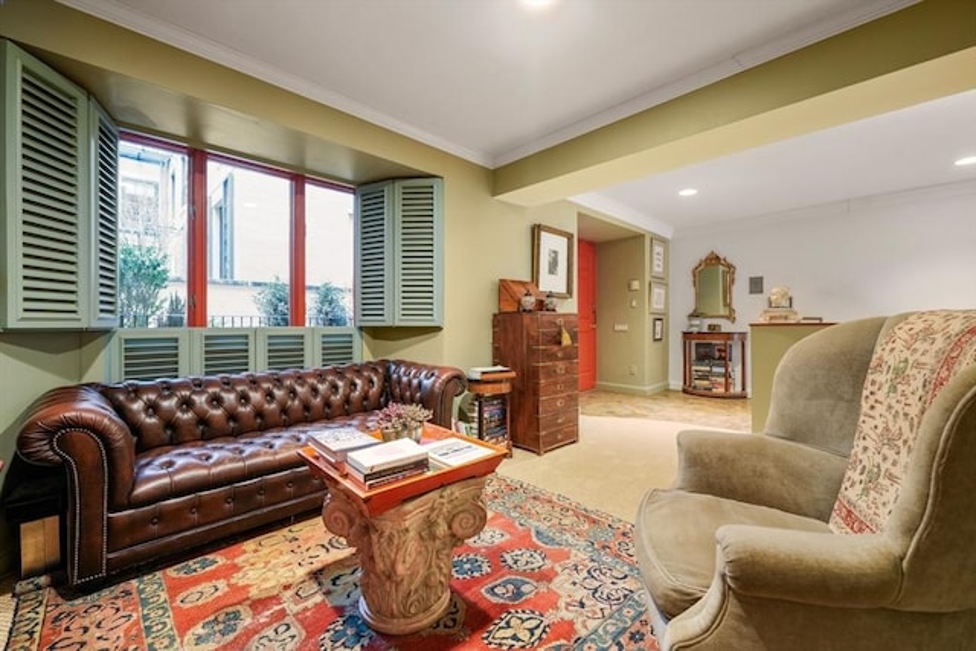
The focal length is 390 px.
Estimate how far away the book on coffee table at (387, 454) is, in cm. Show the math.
Edge pixels: (348, 466), (426, 449)
Physical span ≈ 28.0 cm
Span in the image = √((426 - 348)² + (466 - 449)²) = 80 px
Distance = focal length × physical span / span in the image = 390 × 28.0 / 80 = 136.5 cm
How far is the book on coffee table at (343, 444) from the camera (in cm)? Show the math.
Edge pixels: (307, 439), (380, 441)
Physical span ≈ 29.0 cm
Span in the image = √((380 - 307)² + (441 - 439)²) = 73 px
Distance = focal length × physical span / span in the image = 390 × 29.0 / 73 = 154.9 cm
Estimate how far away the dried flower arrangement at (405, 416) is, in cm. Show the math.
Edge pixels: (377, 416), (432, 416)
Physical span ≈ 24.7 cm
Span in the image = 432 - 377 = 55 px
Distance = focal length × physical span / span in the image = 390 × 24.7 / 55 = 175.1 cm
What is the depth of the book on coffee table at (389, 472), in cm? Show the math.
Edge pixels: (351, 474), (429, 466)
Physical span ≈ 26.5 cm
Span in the image = √((429 - 351)² + (474 - 466)²) = 78 px
Distance = focal length × physical span / span in the image = 390 × 26.5 / 78 = 132.5 cm
